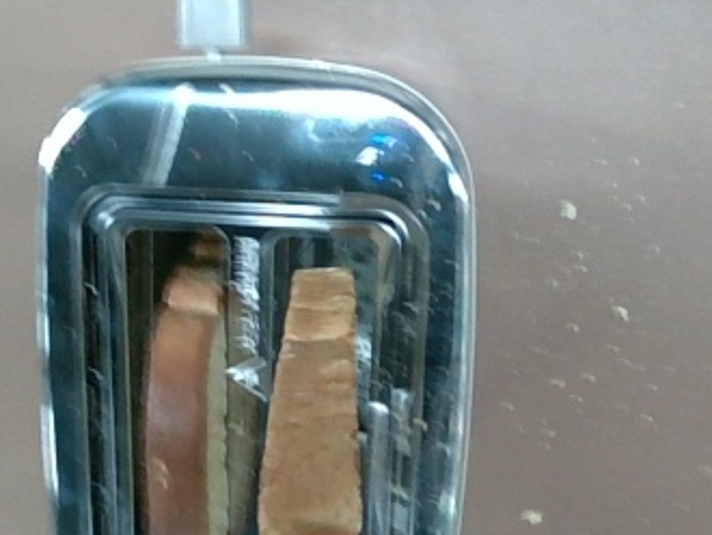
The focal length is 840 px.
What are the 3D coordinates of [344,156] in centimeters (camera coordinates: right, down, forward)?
(-0.4, -3.7, 27.6)

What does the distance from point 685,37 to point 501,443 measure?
24.7 cm

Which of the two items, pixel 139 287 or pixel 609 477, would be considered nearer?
pixel 139 287

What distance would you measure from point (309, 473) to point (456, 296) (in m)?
0.141

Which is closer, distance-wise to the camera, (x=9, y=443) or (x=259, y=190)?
(x=259, y=190)

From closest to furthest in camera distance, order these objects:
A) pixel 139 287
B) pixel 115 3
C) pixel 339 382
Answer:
1. pixel 339 382
2. pixel 139 287
3. pixel 115 3

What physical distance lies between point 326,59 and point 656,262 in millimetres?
213

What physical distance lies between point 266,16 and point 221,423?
10.06 inches

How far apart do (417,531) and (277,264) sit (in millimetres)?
113

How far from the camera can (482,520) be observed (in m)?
0.503

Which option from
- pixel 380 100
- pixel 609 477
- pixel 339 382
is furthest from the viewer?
pixel 609 477

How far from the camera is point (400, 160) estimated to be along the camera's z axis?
10.82 inches

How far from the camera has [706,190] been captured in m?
0.450

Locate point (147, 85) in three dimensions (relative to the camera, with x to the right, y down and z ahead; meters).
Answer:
(-0.069, -0.060, 0.276)

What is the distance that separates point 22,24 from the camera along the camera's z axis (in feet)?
1.491

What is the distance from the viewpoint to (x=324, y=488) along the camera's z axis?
151mm

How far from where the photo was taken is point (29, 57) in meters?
0.458

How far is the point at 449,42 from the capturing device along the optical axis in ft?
1.451

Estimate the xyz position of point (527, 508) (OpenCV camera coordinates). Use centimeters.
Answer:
(10.3, 14.4, 49.9)

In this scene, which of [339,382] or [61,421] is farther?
[61,421]

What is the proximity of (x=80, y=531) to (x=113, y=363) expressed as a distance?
0.220ft

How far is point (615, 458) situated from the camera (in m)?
0.488

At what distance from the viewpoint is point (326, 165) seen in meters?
0.276
